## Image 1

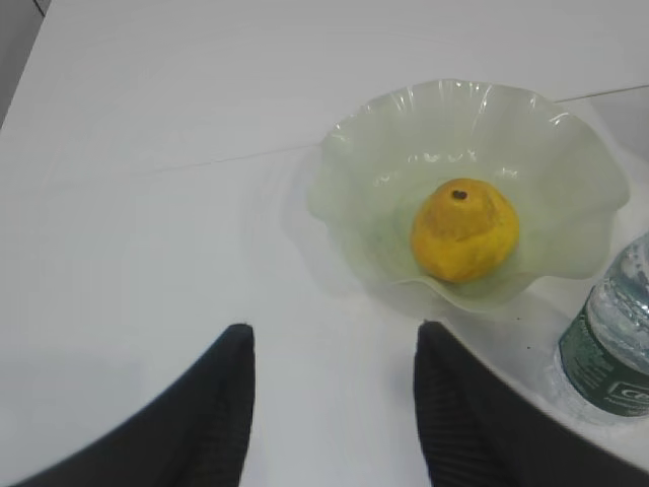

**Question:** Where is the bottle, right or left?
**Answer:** right

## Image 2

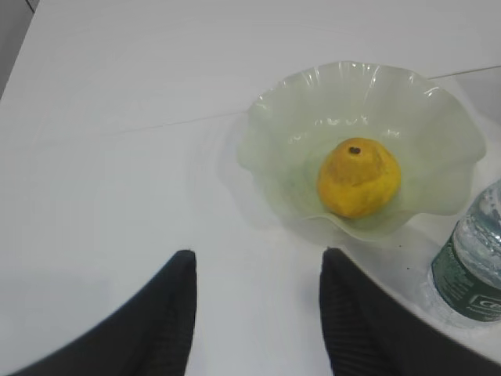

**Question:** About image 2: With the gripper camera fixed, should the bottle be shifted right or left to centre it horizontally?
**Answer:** left

